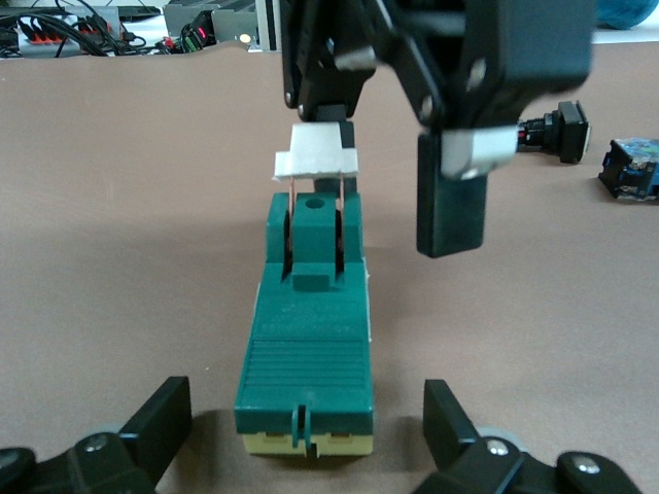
How far off is the load switch at (307, 329) from whoever took this picture, in millimeters? Roughly is fine. Digits only.
142
How far does the point at (45, 258) lie from the point of view of this shot, in millimeters? Roughly is fine. Digits only.
229
I need to know: is the point at (581, 286) nearer the camera than the point at (39, 136) is? (Y/N)
Y
Check which of the point at (204, 456) and the point at (80, 307) is farther from the camera.
point at (80, 307)
i need the depth for the point at (297, 274)
Give it in millimeters. Roughly is fine. Digits only.
156
what is distance of the point at (261, 101) to the camera
Give it in millimeters. Roughly is fine. Digits only.
442
